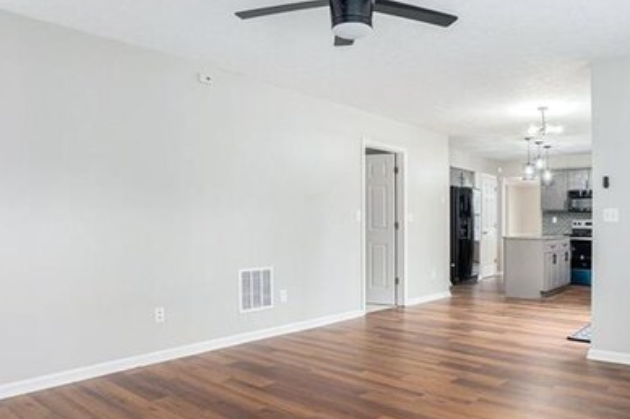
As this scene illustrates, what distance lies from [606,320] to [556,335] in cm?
91

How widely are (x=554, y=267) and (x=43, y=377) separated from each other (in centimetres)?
689

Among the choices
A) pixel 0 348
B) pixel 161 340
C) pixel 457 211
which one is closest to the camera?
pixel 0 348

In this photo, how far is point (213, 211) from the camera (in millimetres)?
4646

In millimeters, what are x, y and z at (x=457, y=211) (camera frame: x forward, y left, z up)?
(8597, -2499, -45)

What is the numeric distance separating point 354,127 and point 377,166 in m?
1.06

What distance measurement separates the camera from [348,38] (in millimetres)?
2719

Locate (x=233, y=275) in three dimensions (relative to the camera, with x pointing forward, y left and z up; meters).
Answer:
(4.78, 0.73, -0.61)

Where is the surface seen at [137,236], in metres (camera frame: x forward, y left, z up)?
(4.16, 1.35, -0.22)

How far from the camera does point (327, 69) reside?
4.50 m

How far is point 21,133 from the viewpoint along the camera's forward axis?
143 inches

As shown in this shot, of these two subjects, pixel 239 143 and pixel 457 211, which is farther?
pixel 457 211

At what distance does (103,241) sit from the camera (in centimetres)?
398

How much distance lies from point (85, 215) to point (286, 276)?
202 cm

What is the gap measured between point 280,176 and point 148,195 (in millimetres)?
1394

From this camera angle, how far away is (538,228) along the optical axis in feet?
35.5

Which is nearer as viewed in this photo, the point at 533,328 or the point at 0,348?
the point at 0,348

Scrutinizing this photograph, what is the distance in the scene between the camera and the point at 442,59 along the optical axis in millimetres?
4059

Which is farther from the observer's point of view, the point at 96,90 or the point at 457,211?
the point at 457,211

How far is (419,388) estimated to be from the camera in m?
3.32

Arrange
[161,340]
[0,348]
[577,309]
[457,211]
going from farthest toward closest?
1. [457,211]
2. [577,309]
3. [161,340]
4. [0,348]

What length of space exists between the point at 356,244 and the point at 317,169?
1.07 metres

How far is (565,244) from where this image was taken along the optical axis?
816 centimetres
